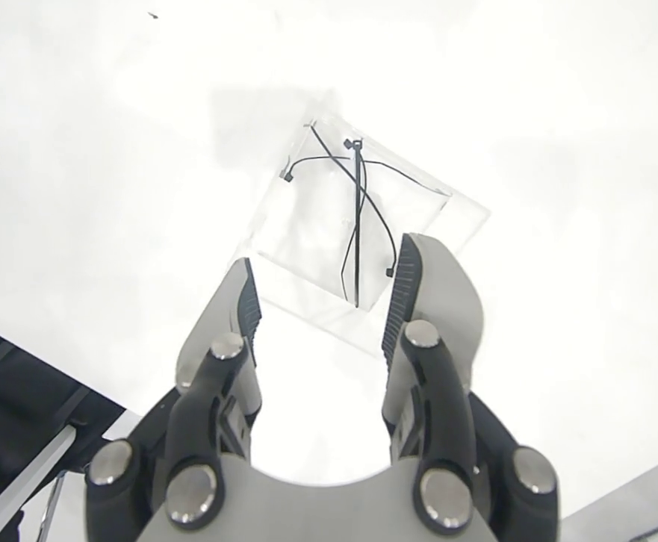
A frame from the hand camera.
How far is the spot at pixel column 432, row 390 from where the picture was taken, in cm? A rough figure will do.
8 cm
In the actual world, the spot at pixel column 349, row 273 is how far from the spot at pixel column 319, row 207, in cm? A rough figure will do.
5 cm
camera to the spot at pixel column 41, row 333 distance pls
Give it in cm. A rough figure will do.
22 cm
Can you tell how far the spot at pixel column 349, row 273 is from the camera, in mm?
205 mm
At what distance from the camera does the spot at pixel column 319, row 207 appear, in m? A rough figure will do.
0.19 m
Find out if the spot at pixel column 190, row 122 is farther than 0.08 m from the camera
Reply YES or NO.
YES
